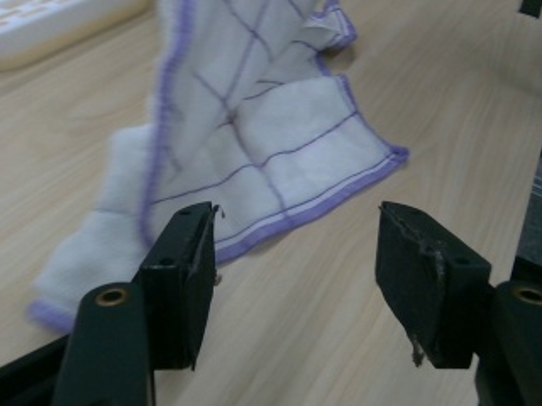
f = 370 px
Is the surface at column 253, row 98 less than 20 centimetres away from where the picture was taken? nope
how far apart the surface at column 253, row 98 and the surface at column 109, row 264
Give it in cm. It's about 14.4 centimetres.
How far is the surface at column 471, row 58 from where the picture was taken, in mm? Looks like 316 millimetres.
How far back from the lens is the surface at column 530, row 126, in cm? Its depth is about 26.5 centimetres.
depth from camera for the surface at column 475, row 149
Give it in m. It's roughly 0.243 metres from the lens.
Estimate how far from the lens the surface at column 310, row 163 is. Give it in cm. The depth is 22.0 centimetres.
